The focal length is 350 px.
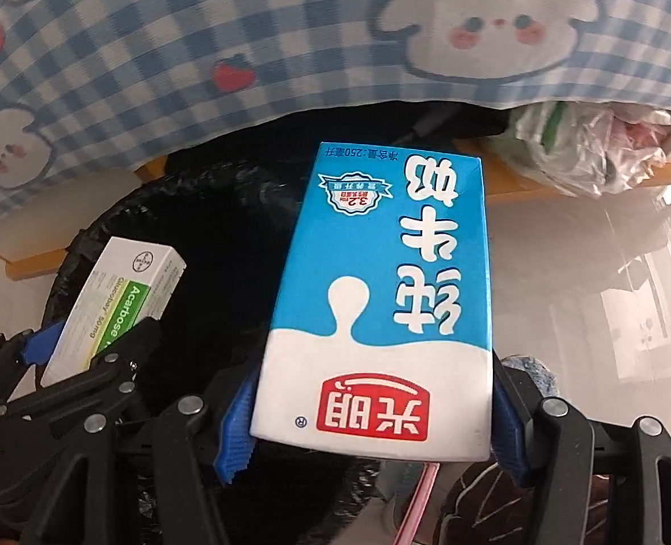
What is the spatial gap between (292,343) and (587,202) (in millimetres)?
559

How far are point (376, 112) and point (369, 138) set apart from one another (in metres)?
0.024

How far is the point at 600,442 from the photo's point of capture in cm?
5.8

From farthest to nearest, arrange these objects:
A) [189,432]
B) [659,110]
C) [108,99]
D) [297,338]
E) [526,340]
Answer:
1. [526,340]
2. [659,110]
3. [108,99]
4. [297,338]
5. [189,432]

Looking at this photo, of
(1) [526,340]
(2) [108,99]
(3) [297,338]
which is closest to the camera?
(3) [297,338]

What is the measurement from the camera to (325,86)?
17.1 centimetres

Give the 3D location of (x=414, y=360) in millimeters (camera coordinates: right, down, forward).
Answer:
(21, 23, 89)

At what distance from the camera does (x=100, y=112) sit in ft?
0.504

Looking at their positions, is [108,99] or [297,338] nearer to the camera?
[297,338]

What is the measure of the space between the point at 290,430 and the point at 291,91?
0.164 metres

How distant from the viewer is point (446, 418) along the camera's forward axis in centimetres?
8.0

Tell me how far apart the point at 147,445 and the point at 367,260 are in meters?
0.081

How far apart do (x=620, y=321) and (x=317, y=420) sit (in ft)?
1.693

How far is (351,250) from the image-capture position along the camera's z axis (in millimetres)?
107

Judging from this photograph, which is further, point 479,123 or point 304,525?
point 479,123

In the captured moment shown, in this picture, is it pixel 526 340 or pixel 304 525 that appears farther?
pixel 526 340

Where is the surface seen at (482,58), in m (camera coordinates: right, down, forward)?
(0.075, -0.113, 0.147)

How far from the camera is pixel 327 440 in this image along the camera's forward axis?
0.267ft

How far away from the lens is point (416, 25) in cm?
13.2

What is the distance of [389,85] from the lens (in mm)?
173

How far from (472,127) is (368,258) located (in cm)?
23.8

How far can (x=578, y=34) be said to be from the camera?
120 millimetres

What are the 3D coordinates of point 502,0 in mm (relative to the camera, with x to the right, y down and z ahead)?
(74, -126, 112)
